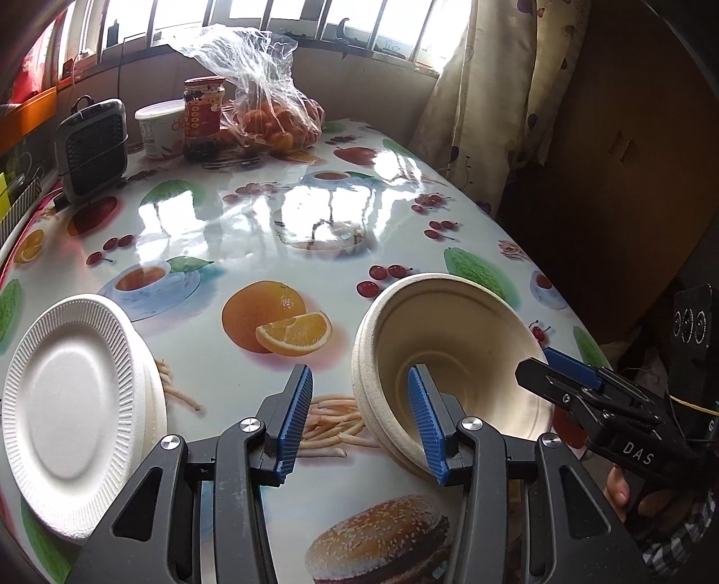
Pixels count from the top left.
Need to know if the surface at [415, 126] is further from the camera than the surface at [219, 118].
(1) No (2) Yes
(2) Yes
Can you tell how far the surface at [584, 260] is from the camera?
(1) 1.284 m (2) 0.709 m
(2) 0.709 m
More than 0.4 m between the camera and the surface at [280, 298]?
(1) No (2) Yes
(1) No
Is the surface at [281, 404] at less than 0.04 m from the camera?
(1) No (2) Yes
(1) No
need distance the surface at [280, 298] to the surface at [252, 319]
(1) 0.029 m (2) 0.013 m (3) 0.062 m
(1) 0.029 m
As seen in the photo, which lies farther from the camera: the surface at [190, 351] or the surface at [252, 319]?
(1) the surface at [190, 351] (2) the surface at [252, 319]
(2) the surface at [252, 319]
